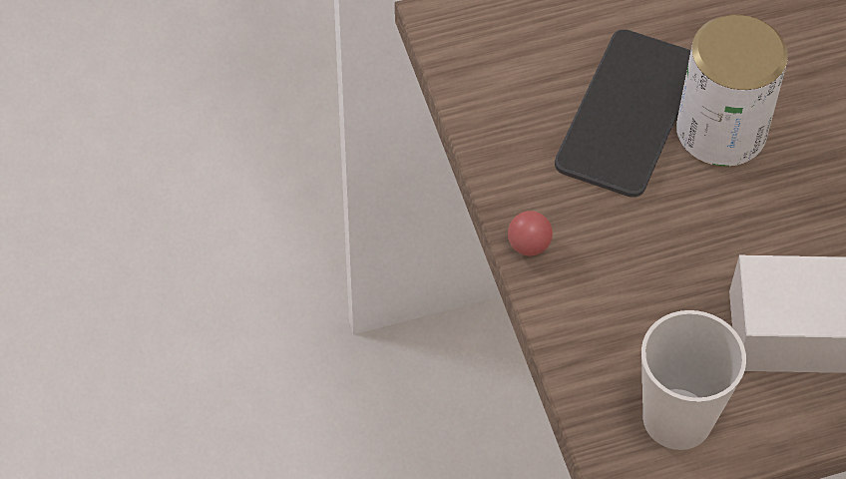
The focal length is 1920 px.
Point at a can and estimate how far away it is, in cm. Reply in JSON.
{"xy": [730, 90], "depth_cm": 146.9}
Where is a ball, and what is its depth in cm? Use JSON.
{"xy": [530, 233], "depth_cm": 148.0}
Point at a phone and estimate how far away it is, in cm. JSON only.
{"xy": [626, 114], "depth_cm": 157.4}
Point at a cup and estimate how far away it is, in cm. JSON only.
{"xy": [689, 370], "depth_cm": 141.9}
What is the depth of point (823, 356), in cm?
143.1
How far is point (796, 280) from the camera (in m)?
1.43
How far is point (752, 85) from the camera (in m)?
1.47
